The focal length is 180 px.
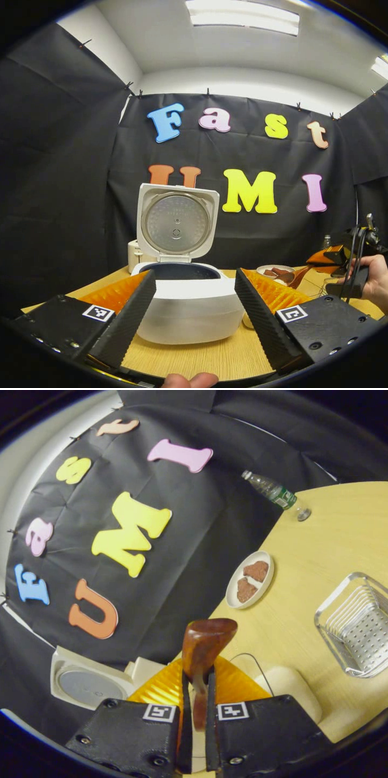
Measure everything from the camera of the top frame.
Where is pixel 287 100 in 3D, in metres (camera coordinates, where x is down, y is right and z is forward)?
(-0.924, 0.788, 1.108)

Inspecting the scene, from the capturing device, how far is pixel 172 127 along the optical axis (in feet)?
3.41

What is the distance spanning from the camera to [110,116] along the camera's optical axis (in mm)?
900

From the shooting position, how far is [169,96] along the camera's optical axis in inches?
42.74

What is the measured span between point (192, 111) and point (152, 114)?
0.28 metres

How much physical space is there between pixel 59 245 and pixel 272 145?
1.34 m

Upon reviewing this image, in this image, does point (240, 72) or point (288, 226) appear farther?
point (240, 72)

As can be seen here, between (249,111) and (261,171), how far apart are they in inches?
19.81

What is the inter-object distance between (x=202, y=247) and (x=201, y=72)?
2.02 m

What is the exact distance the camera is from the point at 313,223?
33.46 inches

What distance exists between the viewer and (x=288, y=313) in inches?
2.22

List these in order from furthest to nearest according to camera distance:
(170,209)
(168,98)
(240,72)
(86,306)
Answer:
(240,72) → (168,98) → (170,209) → (86,306)

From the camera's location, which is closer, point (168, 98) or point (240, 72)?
point (168, 98)

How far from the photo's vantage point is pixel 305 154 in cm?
91.8

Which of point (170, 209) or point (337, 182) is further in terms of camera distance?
point (337, 182)

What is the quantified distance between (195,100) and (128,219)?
1.02 meters

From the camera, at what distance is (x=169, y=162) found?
1009 mm

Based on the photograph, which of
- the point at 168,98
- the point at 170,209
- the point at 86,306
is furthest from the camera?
the point at 168,98

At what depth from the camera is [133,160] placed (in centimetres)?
99.3

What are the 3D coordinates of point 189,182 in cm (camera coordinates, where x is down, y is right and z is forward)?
(-7.5, -3.0, 98.2)

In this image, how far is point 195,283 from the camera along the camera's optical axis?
0.815 feet

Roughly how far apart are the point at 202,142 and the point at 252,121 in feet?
1.29

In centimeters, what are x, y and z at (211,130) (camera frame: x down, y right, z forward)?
(-45.6, 11.1, 101.9)
